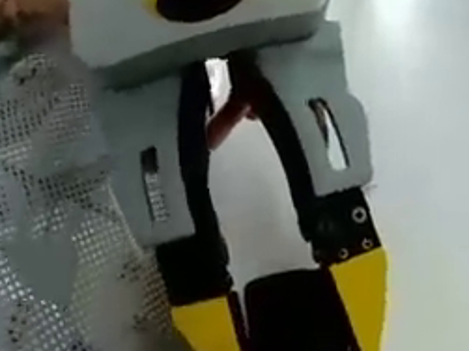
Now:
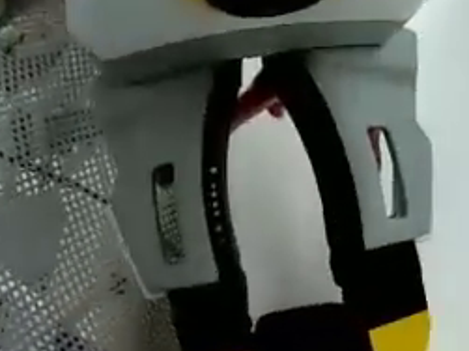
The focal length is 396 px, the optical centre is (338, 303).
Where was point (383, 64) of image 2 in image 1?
[314, 49]
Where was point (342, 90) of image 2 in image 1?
[284, 74]
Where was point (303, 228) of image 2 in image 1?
[283, 215]
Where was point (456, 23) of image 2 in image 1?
[432, 33]
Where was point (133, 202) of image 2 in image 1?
[126, 184]
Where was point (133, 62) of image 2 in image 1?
[122, 63]
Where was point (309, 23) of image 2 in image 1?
[244, 24]
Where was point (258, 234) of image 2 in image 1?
[248, 225]
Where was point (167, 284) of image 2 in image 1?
[154, 241]
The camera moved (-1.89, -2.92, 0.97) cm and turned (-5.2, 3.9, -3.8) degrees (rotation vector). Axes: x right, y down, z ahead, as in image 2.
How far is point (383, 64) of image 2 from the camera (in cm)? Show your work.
Same point in image 1: (314, 49)
Lens distortion: too large to triangulate
Estimated depth ≈ 9.1 cm
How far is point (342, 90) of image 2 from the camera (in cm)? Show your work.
Same point in image 1: (284, 74)
Lens distortion: too large to triangulate
Estimated depth ≈ 9.3 cm
